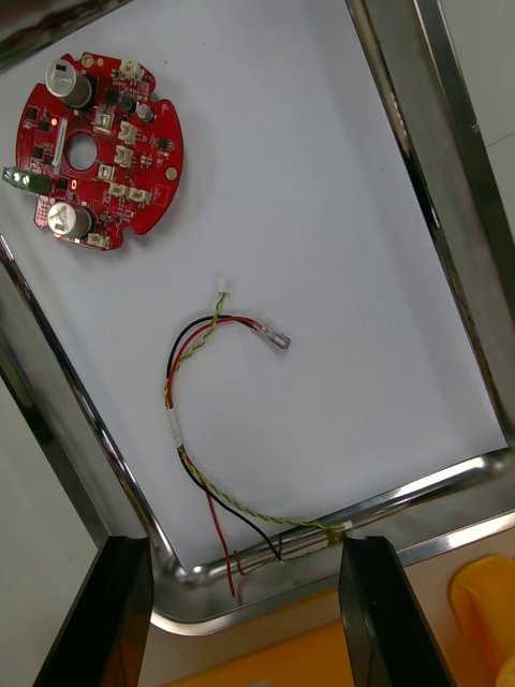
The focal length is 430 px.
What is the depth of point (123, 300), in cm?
23.5
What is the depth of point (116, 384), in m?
0.245
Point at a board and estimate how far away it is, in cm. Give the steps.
Location: (98, 151)
Edges: (71, 241), (127, 60)
Apparent span = √((127 - 71)² + (241 - 60)²) = 189 px
Actual span ≈ 9.0 cm
Distance = focal length × actual span / apparent span = 430 × 9.0 / 189 = 20.5 cm
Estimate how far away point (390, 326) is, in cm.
23.6
